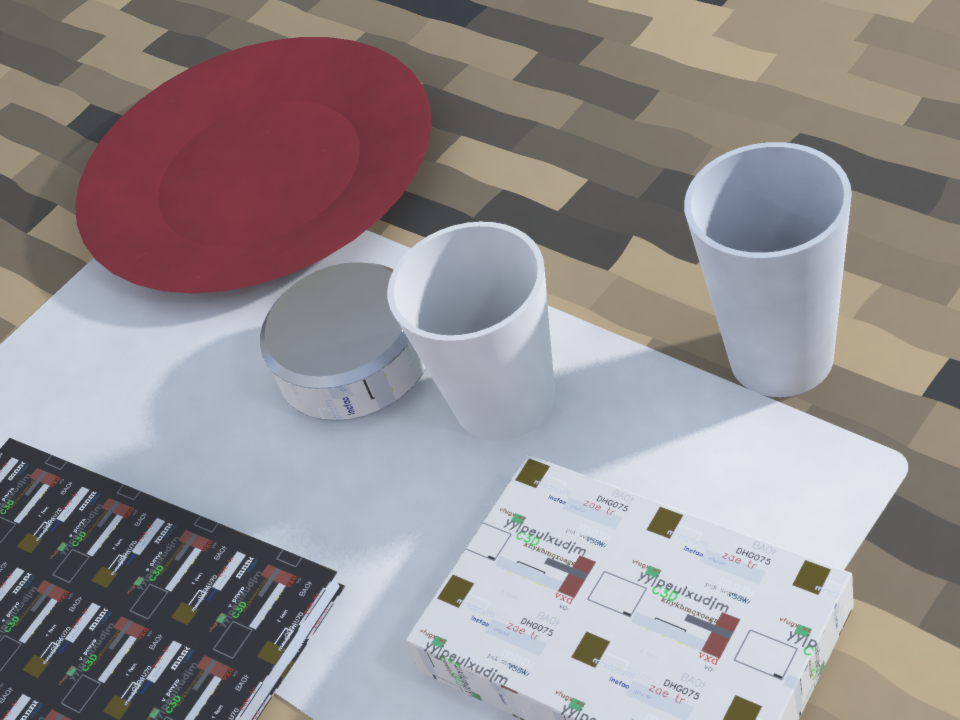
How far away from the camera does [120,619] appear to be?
664 mm

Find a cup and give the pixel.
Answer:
[778,288]

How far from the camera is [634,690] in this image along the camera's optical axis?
1.863 ft

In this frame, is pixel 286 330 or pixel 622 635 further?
pixel 286 330

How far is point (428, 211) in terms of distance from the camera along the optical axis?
2.687 ft

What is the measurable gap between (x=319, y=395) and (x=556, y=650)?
195mm

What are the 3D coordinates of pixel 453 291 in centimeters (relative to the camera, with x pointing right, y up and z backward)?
(-1.3, 3.3, -69.4)

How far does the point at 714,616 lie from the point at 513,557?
0.301ft

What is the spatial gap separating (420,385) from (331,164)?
0.188 m

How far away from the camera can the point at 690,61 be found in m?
0.854

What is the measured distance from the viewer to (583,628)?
1.938ft

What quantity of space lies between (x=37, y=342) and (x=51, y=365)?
2.3cm

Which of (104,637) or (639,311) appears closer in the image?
(104,637)

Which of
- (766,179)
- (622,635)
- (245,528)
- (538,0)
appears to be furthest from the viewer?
(538,0)

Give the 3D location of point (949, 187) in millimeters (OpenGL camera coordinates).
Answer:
(244, 90, -743)

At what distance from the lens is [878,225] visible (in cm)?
73.7

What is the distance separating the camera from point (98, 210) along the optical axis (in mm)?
861

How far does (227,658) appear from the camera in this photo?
637 millimetres
